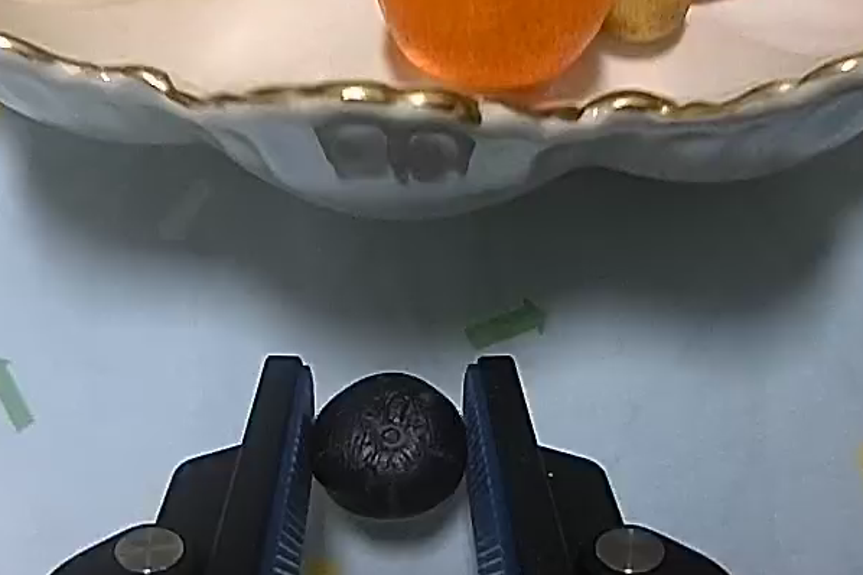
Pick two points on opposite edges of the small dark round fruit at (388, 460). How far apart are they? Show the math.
Physical span ≈ 2.1 cm
Opposite edges: (388, 373), (388, 519)
Apparent span = 519 − 373 = 146 px
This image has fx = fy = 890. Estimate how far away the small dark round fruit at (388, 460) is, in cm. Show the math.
Depth = focal length × physical span / apparent span = 890 × 2.1 / 146 = 12.8 cm
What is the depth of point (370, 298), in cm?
15.4
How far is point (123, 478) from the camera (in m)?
0.136
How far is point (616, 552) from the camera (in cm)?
7.5
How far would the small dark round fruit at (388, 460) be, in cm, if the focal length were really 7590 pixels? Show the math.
Depth = focal length × physical span / apparent span = 7590 × 2.1 / 146 = 109.2 cm
